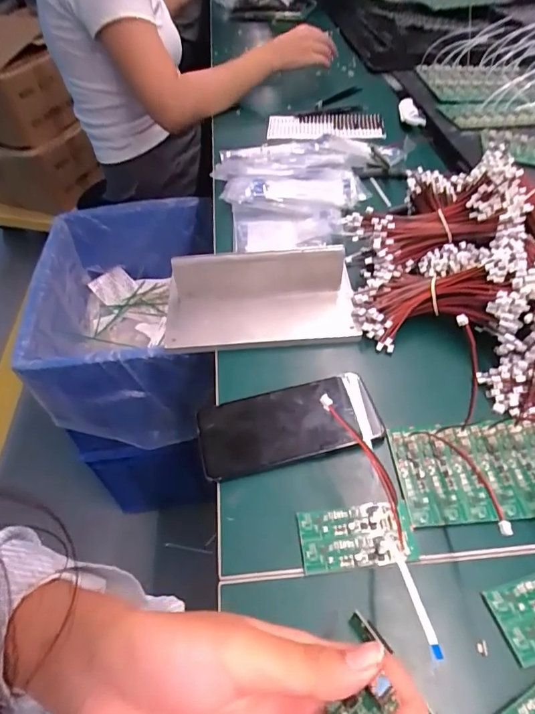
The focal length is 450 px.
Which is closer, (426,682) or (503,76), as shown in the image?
(426,682)

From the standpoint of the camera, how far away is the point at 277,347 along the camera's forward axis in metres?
0.449

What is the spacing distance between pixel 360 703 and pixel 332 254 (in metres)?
0.375

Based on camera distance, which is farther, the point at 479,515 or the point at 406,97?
the point at 406,97

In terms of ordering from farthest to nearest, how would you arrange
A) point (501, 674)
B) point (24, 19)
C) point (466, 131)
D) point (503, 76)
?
point (24, 19), point (503, 76), point (466, 131), point (501, 674)

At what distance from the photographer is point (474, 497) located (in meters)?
0.345

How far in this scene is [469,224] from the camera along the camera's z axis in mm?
455

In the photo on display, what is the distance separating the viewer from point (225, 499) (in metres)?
0.359

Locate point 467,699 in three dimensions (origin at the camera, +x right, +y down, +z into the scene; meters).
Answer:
(0.122, 0.208, 0.274)

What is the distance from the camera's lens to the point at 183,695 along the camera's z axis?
155 millimetres

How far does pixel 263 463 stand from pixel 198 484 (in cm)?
54.5

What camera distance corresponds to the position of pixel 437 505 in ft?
1.125

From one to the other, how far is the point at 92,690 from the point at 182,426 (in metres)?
0.576

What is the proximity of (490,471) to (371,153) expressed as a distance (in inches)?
19.93

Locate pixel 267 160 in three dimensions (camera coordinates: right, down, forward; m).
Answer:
(0.000, -0.278, 0.637)

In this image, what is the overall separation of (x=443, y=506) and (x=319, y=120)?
653 mm

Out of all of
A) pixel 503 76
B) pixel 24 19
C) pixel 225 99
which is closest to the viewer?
pixel 503 76

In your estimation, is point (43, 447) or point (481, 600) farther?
point (43, 447)

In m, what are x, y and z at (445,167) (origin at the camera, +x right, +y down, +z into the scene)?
(0.242, -0.258, 0.612)

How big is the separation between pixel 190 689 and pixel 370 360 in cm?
33.6

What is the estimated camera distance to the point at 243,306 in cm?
47.8

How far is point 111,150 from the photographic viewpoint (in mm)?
875

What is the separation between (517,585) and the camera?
304 millimetres
